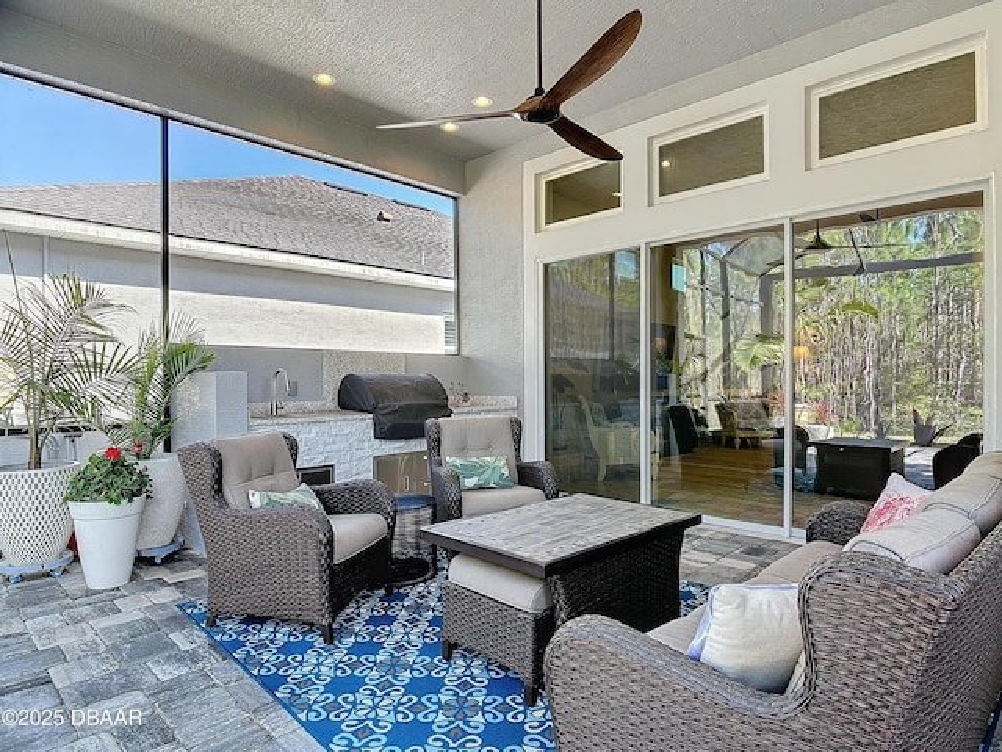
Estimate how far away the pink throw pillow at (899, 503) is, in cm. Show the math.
Opposite edges: (897, 473), (862, 533)
Actual size ≈ 28.3 cm
Size in the image = √((897 − 862)² + (533 − 473)²) = 69 px
Focal length ≈ 590 px
Distance = focal length × actual size / size in the image = 590 × 28.3 / 69 = 242.0 cm
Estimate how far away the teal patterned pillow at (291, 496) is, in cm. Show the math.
Opposite edges: (248, 496), (319, 499)
Actual size ≈ 37.2 cm
Size in the image = √((319 − 248)² + (499 − 496)²) = 71 px
Distance = focal length × actual size / size in the image = 590 × 37.2 / 71 = 309.1 cm
